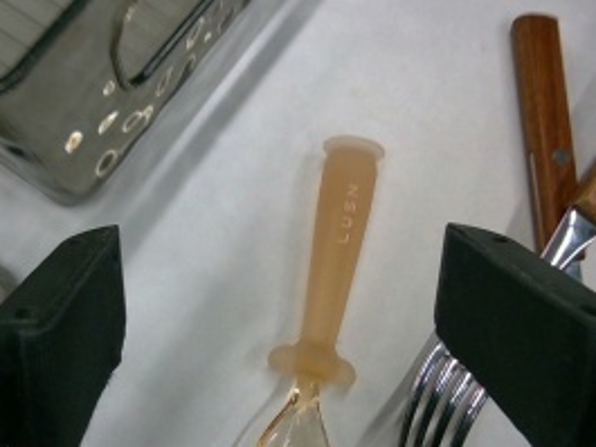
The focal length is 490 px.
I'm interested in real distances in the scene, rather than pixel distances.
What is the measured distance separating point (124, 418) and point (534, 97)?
18.3cm

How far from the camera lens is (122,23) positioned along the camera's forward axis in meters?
0.11

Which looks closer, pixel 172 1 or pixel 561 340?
pixel 561 340

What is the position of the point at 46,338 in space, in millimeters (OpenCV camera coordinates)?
(-33, 15, 61)

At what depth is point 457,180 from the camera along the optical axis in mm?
187

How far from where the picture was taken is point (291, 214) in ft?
0.56

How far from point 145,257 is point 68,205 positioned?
3.1 centimetres

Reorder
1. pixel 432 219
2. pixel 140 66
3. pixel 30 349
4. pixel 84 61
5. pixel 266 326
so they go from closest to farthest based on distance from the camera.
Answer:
pixel 30 349 → pixel 84 61 → pixel 140 66 → pixel 266 326 → pixel 432 219

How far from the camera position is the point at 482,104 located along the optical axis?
0.20 metres

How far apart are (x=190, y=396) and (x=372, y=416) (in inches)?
2.30

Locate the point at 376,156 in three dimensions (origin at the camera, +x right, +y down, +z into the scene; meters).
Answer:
(0.028, -0.025, 0.183)

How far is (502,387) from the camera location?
0.09 metres

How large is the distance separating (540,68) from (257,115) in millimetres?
108

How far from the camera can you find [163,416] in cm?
14.7

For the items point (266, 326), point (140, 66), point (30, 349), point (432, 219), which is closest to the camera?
point (30, 349)

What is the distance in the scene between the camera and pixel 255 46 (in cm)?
18.7

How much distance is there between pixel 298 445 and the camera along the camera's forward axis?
5.99 inches

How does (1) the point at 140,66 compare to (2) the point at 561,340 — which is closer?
(2) the point at 561,340

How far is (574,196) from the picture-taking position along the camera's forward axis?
17.5 cm

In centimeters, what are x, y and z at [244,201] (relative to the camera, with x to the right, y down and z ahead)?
(-1.9, -0.8, 17.0)

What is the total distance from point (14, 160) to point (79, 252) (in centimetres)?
6.1

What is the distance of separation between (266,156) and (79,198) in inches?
2.60

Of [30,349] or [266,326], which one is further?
[266,326]
